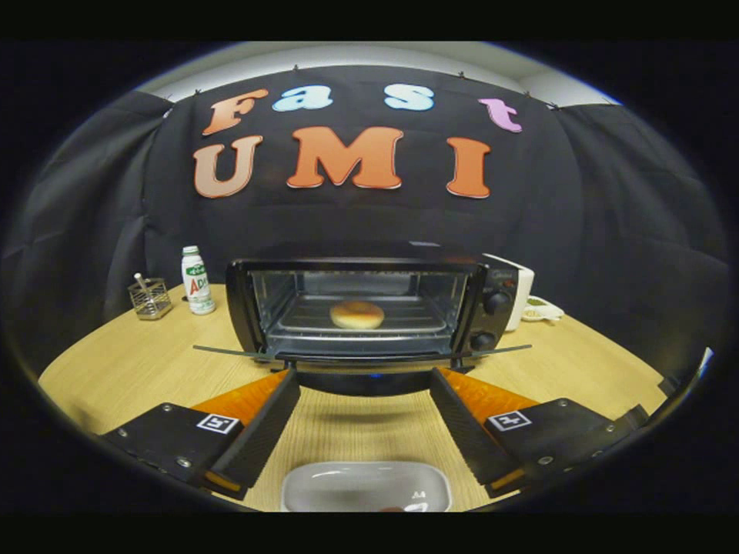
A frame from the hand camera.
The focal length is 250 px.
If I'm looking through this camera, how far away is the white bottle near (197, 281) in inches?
18.5 in.

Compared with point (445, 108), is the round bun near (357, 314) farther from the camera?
No.

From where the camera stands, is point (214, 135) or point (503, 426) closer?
Point (503, 426).

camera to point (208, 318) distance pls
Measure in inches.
18.9 in.

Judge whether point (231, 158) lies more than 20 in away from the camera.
Yes.

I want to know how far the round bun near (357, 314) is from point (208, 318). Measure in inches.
15.0 in.

